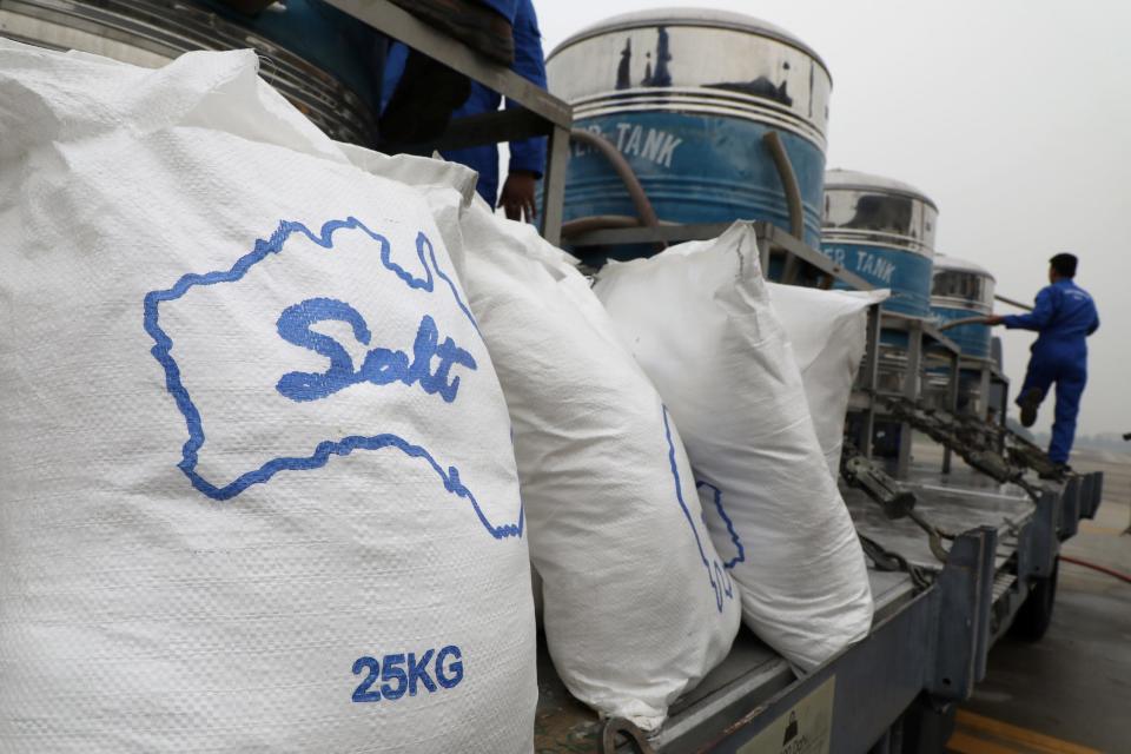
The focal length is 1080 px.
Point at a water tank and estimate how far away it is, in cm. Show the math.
Location: (693, 114)
Opposite edges: (549, 86), (822, 140)
Size in pixels = √((822 - 549)² + (140 - 86)²) = 278 px
True size ≈ 110.5 cm
Depth = focal length × true size / size in pixels = 1080 × 110.5 / 278 = 429.3 cm
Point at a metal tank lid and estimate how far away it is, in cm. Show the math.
Location: (689, 21)
Opposite edges: (555, 47), (824, 61)
Size in pixels = √((824 - 555)² + (61 - 47)²) = 269 px
True size ≈ 106.8 cm
Depth = focal length × true size / size in pixels = 1080 × 106.8 / 269 = 428.8 cm
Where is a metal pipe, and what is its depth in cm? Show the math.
Location: (621, 173)
Opposite edges: (580, 129), (659, 223)
Size in pixels = √((659 - 580)² + (223 - 129)²) = 123 px
True size ≈ 47.6 cm
Depth = focal length × true size / size in pixels = 1080 × 47.6 / 123 = 418.0 cm
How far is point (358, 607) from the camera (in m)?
1.762
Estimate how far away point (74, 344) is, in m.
1.785
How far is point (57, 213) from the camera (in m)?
1.828
